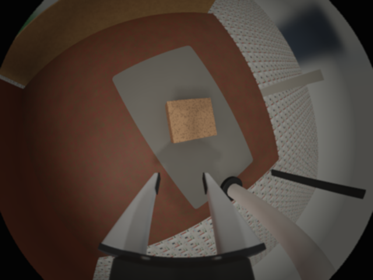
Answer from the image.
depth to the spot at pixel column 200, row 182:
36 centimeters
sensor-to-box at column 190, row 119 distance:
30 centimeters
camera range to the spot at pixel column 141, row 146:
32 centimeters
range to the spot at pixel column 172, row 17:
32 centimeters
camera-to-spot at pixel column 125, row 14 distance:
26 centimeters
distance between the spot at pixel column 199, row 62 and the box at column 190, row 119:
21 centimeters
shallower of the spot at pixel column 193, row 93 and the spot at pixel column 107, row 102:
The spot at pixel column 107, row 102
